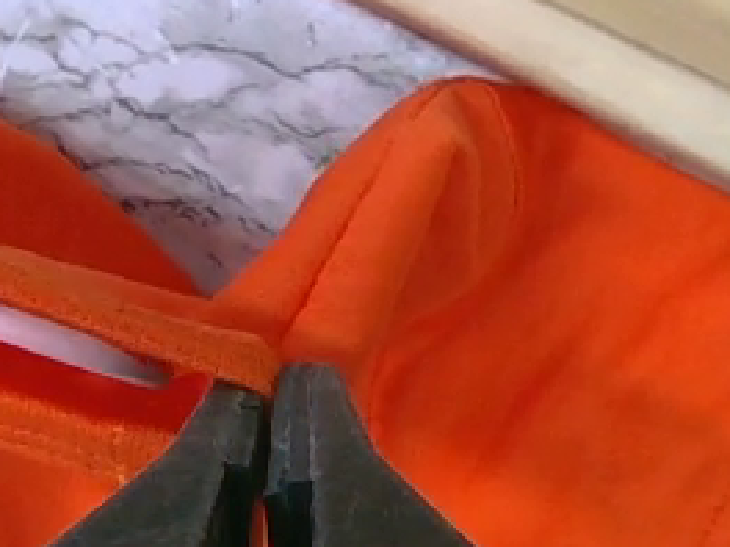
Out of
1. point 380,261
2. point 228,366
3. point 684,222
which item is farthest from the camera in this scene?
point 684,222

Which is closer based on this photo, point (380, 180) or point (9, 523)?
point (380, 180)

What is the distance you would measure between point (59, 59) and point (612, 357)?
17.1 centimetres

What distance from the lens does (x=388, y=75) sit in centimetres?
28.3

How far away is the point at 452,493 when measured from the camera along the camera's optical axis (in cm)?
26.9

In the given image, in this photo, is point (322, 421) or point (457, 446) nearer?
point (322, 421)

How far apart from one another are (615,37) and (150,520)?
0.161 metres

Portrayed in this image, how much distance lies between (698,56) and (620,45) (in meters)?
0.049

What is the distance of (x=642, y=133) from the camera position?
22.3 centimetres

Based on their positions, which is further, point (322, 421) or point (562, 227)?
point (562, 227)

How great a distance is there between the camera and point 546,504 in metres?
0.266

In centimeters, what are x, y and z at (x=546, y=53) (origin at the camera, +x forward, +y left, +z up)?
(22.2, -3.7, 4.5)

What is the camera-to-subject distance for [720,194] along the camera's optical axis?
26.0 cm

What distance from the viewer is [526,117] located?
255 mm

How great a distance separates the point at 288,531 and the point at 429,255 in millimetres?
134

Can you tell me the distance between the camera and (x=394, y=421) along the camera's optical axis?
26.6cm

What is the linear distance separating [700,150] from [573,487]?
90 mm

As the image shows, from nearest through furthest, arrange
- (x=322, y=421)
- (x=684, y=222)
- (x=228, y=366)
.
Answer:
(x=322, y=421), (x=228, y=366), (x=684, y=222)

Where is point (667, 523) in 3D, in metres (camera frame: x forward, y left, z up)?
(0.260, -0.071, -0.059)

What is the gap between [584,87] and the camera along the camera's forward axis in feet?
0.727

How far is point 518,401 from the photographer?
26.8cm

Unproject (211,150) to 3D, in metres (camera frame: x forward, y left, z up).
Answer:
(0.296, 0.042, 0.034)

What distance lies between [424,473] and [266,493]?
172 mm
